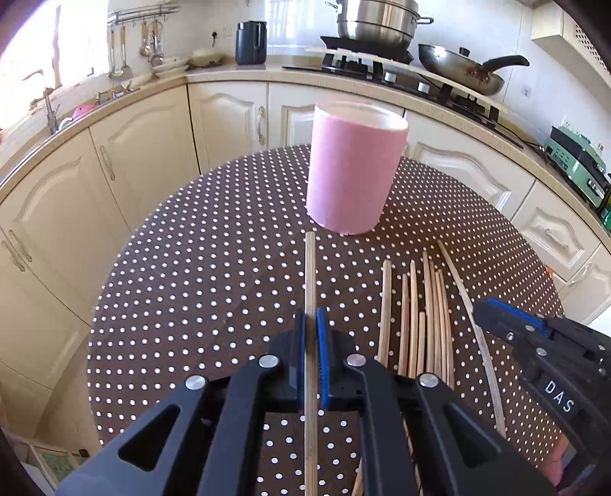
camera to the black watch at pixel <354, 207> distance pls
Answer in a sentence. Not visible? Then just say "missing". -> missing
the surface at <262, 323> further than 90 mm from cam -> Yes.
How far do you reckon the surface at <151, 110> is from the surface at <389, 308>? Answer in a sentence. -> I'd say 943 mm.
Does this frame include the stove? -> Yes.
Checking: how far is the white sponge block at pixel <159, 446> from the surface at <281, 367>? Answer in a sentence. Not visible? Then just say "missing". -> missing
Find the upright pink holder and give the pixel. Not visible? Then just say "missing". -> <353, 171>
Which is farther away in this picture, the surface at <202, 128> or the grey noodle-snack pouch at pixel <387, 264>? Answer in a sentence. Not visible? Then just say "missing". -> missing
